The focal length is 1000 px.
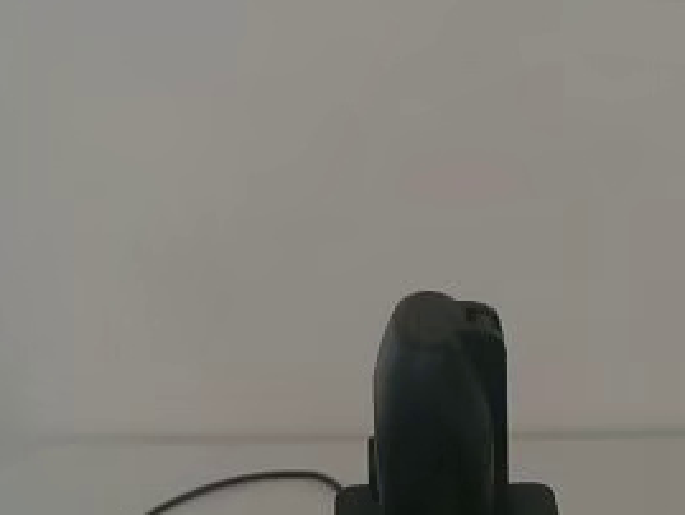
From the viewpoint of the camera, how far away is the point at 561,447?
679 mm

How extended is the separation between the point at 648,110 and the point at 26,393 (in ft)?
2.12

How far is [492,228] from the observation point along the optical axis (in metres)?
0.66

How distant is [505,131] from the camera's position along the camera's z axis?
0.63 meters

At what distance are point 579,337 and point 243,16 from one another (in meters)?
0.31

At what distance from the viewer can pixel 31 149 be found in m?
0.83

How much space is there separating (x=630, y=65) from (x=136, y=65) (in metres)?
0.35

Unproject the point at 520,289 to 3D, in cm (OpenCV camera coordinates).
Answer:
(12.1, 2.2, 67.1)

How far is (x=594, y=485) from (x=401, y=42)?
30.6cm

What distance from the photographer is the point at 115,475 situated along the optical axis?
811 millimetres

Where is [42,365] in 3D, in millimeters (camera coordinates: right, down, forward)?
(-275, 101, 932)

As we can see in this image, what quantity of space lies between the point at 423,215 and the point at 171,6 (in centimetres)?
22.5

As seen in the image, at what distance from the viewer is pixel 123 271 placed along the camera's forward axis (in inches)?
32.79

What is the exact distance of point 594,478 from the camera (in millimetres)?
631

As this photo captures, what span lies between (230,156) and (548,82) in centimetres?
24.3

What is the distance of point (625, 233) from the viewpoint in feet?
2.04

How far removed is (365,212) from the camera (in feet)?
2.30

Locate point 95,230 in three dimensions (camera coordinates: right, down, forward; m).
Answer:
(-0.199, -0.020, 0.828)
